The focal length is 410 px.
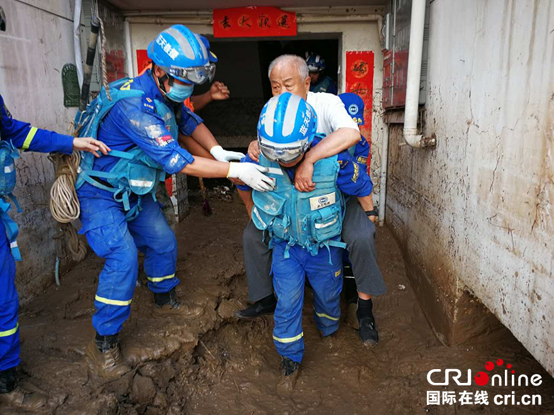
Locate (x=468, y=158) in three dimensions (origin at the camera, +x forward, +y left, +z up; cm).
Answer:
(285, -132, 34)

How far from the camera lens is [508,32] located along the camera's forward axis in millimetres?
2271

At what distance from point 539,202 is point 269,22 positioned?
390 centimetres

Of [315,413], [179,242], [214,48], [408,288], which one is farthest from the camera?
[214,48]

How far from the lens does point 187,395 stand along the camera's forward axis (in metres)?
3.05

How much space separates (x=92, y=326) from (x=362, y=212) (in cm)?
227

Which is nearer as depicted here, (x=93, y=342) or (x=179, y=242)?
(x=93, y=342)

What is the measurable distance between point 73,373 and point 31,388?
254mm

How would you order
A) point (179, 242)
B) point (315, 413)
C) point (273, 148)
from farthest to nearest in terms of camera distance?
point (179, 242) → point (315, 413) → point (273, 148)

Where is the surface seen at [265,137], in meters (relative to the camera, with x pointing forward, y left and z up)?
(2.46, 0.07, 0.42)

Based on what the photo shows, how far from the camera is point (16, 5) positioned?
331 cm

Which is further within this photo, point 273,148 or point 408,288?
point 408,288

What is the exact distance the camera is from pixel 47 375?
8.93 feet

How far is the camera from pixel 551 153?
1.94 m

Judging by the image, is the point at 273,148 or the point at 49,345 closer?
the point at 273,148

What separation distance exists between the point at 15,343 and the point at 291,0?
13.7 feet

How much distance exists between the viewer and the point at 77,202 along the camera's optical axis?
2818 millimetres

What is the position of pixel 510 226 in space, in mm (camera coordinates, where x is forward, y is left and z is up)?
(2318, -1304, -104)

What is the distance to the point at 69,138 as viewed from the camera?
8.89ft

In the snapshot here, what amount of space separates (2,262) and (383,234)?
403 cm

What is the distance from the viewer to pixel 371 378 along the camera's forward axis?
314 centimetres

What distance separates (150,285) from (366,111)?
11.3ft

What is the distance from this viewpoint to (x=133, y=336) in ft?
10.3
